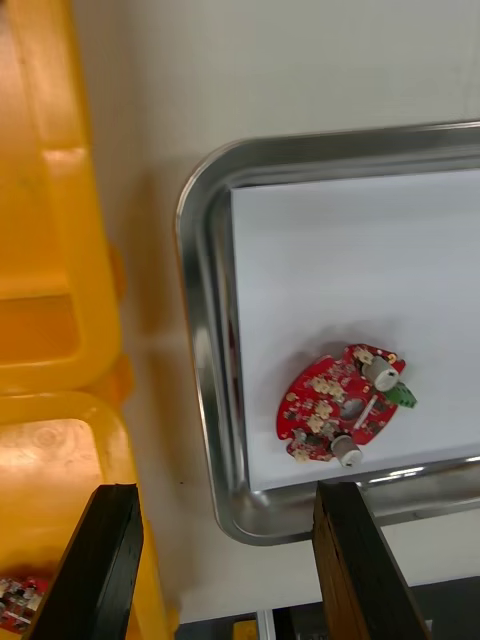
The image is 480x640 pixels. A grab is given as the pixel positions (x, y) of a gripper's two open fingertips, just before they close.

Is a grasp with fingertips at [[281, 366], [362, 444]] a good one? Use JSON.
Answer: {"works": true}

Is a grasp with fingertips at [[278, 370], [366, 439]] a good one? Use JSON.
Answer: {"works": true}

